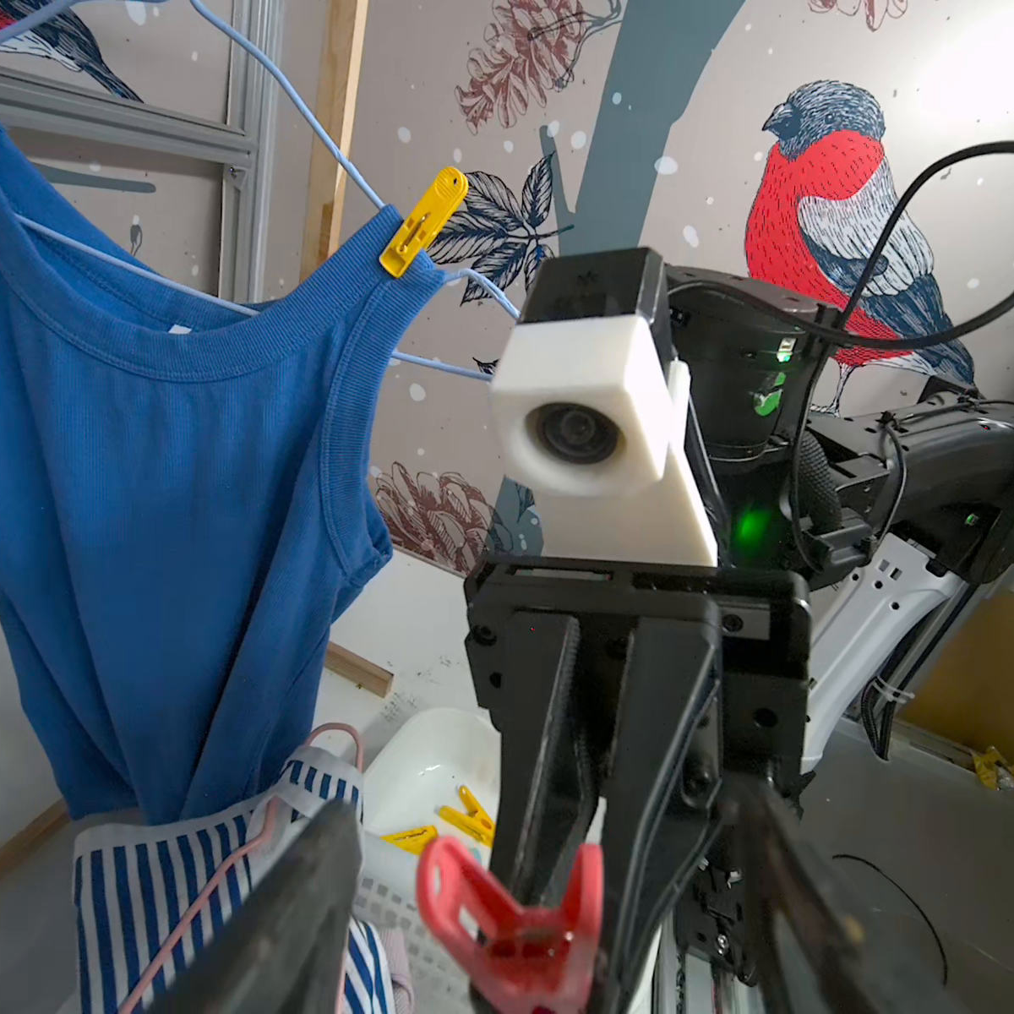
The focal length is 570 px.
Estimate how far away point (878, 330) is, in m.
0.653
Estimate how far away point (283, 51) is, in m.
0.682
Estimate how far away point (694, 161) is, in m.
0.631
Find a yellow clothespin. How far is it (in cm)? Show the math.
Pixel: (443, 195)
Edge pixels: (388, 271), (461, 172)
Size in pixels = √((461 − 388)² + (271 − 172)²) = 123 px
Real size ≈ 5.6 cm
Depth = focal length × real size ÷ size in pixels = 570 × 5.6 ÷ 123 = 26.0 cm
